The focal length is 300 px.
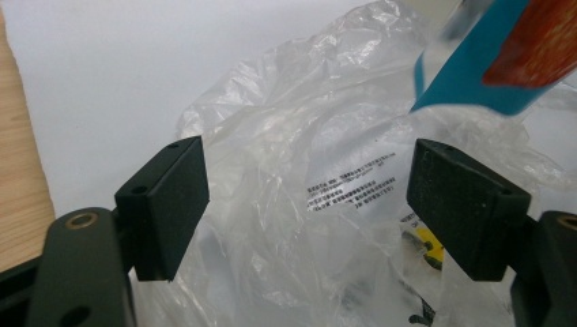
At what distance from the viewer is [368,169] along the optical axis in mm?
229

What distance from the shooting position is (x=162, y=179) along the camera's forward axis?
0.08 m

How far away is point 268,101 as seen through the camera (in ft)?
0.82

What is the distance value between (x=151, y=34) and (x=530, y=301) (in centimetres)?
33.6

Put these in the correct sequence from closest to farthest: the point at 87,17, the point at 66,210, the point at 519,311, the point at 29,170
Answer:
1. the point at 519,311
2. the point at 66,210
3. the point at 29,170
4. the point at 87,17

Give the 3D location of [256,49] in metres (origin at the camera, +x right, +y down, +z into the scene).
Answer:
(-0.034, -0.120, 0.312)

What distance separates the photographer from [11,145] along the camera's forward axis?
0.705 ft

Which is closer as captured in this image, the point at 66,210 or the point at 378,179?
the point at 66,210

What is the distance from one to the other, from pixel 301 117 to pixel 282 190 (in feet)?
0.22

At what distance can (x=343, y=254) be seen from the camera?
0.19 metres

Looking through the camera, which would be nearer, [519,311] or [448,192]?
[519,311]

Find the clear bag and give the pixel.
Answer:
[306, 191]

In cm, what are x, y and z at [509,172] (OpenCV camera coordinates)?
(18.9, 0.7, 25.0)

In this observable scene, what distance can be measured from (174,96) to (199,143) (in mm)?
171

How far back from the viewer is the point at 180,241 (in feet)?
0.28

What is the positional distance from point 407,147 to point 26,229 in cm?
27.6

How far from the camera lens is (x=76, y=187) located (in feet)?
0.62

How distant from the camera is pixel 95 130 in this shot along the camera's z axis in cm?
21.7
